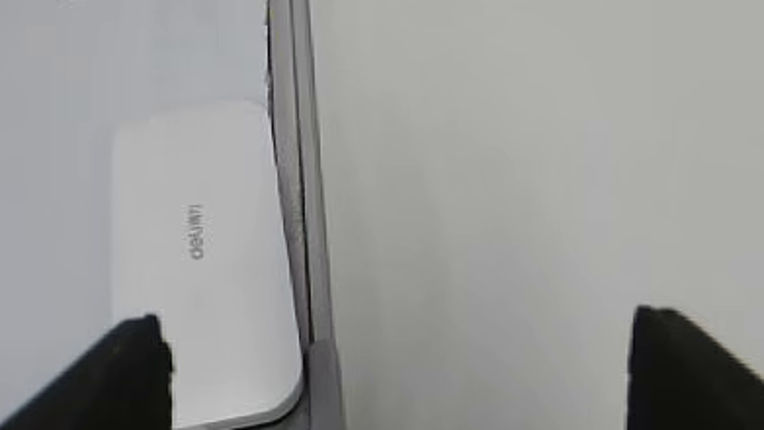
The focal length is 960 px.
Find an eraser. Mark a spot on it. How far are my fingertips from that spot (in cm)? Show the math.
Where the fingertips would meet: pixel (395, 378), depth ≈ 12.1 cm
Eraser: pixel (208, 268), depth ≈ 34.1 cm
Ahead = object depth - fingertip depth = 34.1 - 12.1 = 22.0 cm
Right of the fingertips ≈ -6.9 cm
Down from the fingertips ≈ 0.7 cm
Distance = √(ahead² + right² + down²) = √(22.0² + (-6.9)² + 0.7²) = 23.1 cm
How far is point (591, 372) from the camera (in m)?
0.35
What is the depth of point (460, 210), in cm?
38.7
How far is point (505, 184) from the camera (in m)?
0.39
